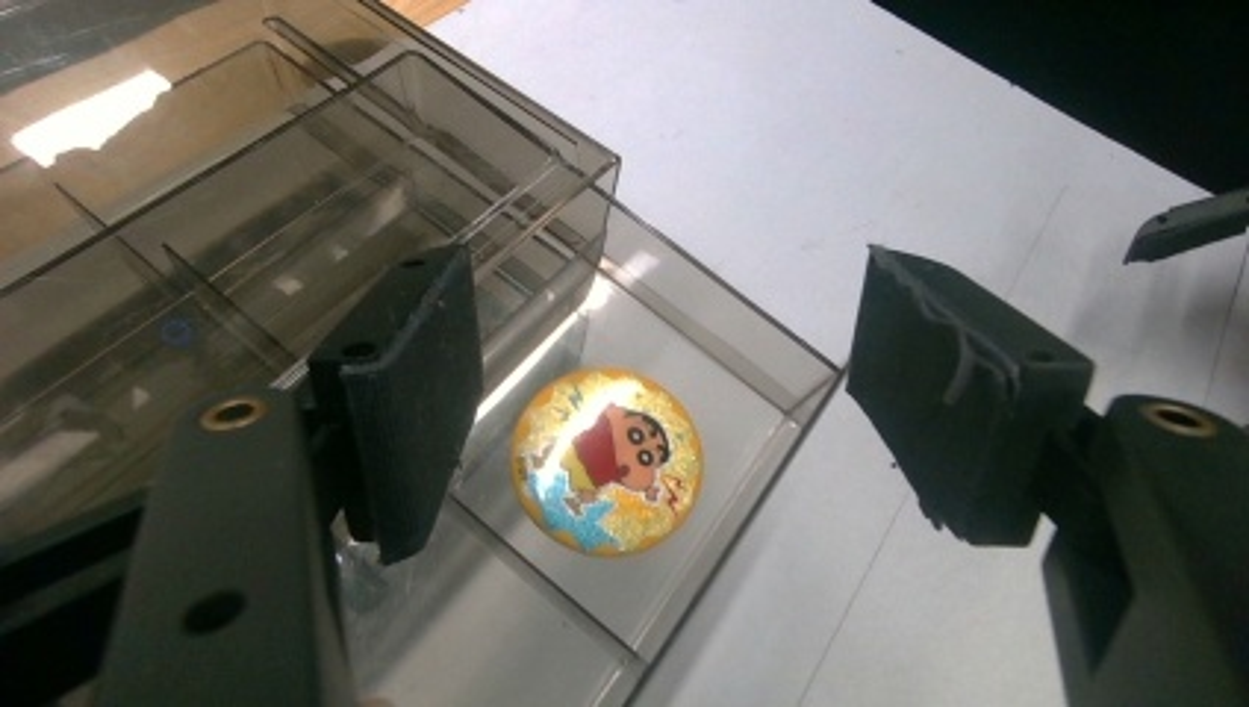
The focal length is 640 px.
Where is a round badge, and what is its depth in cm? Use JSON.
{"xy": [605, 440], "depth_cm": 14.4}
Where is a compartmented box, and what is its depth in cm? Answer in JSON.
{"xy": [540, 625], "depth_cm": 19.5}
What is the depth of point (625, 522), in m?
0.137
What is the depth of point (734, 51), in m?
0.344
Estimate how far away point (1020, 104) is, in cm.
36.5
